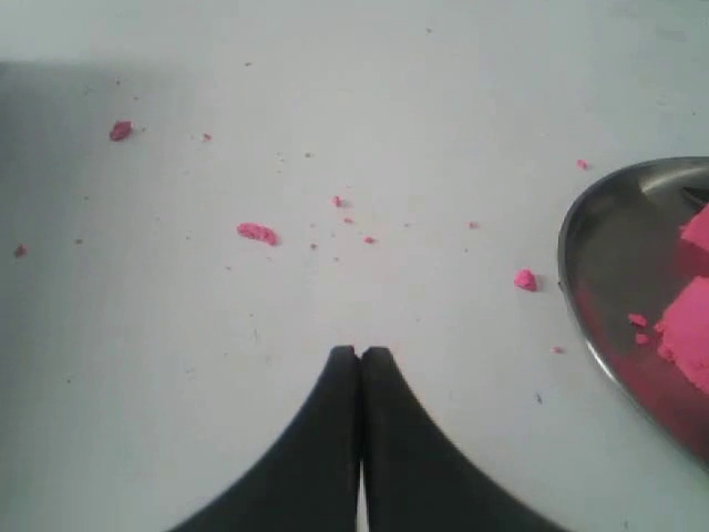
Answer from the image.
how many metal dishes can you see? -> there is one metal dish.
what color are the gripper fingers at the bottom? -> the gripper fingers are black.
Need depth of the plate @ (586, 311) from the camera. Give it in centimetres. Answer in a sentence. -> Relative to the camera, the plate @ (586, 311) sits at a depth of 29.6 centimeters.
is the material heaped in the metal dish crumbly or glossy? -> crumbly
